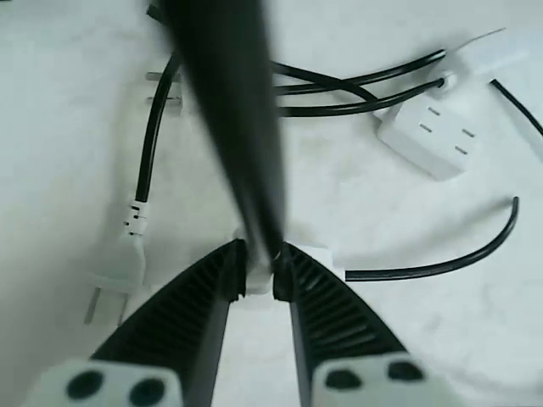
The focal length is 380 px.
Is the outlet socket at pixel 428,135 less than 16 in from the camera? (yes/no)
Yes
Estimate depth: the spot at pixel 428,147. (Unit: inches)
It's 7.9 in away.
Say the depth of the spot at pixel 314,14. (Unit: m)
It's about 0.236 m away.
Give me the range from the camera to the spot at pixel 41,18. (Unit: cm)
Close to 20.2 cm.
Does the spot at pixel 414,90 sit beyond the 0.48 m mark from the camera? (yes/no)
No
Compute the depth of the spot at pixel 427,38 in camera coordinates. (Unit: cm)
Maybe 24.6 cm.
